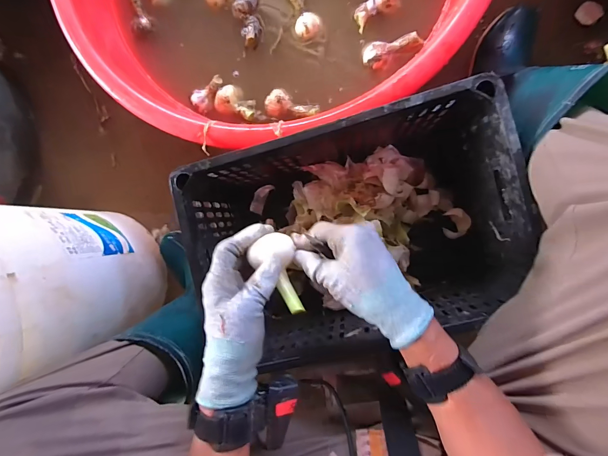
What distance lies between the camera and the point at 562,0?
1.880 ft

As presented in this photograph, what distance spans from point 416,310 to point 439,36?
0.362 meters

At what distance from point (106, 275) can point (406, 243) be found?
1.632 ft

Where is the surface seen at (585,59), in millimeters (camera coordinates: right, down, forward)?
(481, -288, 562)

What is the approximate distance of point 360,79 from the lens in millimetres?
534

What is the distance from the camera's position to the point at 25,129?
2.234 ft

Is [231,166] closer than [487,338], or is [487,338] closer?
[487,338]

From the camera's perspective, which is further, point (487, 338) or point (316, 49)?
point (316, 49)

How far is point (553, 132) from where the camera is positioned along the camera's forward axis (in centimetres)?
36.9

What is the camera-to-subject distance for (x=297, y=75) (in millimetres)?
550

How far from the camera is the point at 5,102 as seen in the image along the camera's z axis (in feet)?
2.012

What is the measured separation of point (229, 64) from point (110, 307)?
17.37 inches

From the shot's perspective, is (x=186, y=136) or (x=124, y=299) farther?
(x=124, y=299)

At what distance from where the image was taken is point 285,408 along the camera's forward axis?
318mm

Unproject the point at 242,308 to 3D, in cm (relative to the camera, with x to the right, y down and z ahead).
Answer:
(-5.4, 7.1, 28.9)

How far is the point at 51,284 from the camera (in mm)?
412

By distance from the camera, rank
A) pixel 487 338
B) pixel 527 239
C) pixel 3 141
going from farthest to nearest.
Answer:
pixel 3 141 → pixel 527 239 → pixel 487 338

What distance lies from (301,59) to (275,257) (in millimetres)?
384

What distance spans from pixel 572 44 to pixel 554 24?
46mm

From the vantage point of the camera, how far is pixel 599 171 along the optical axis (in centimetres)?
30.2

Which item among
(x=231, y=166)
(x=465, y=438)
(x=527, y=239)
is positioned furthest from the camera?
(x=231, y=166)

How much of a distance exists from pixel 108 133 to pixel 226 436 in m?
0.661

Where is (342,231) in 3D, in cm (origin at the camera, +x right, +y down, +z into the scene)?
(3.5, 0.3, 30.1)
